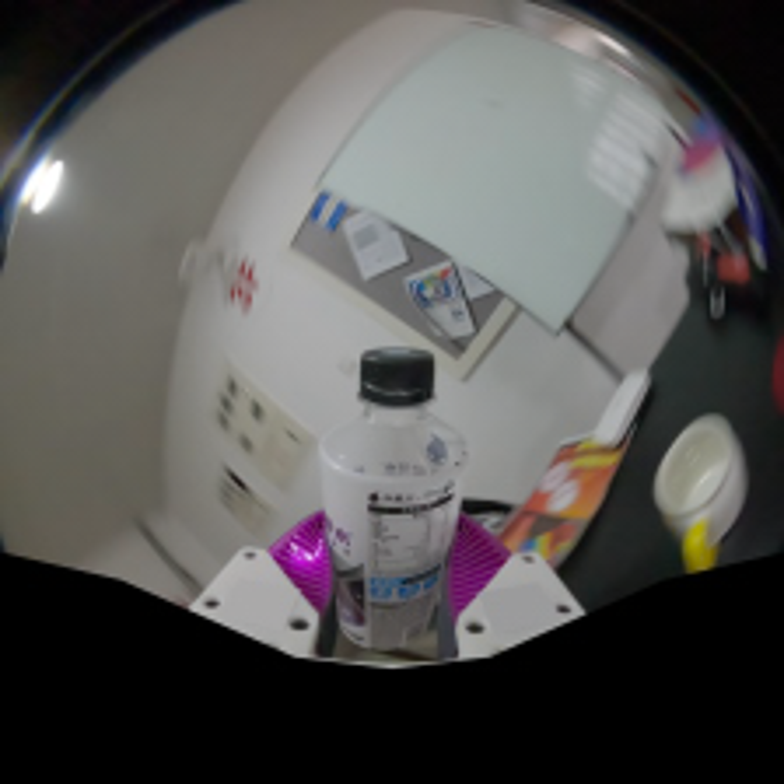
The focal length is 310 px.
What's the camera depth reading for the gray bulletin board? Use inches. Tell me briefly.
About 48.3 inches from the camera.

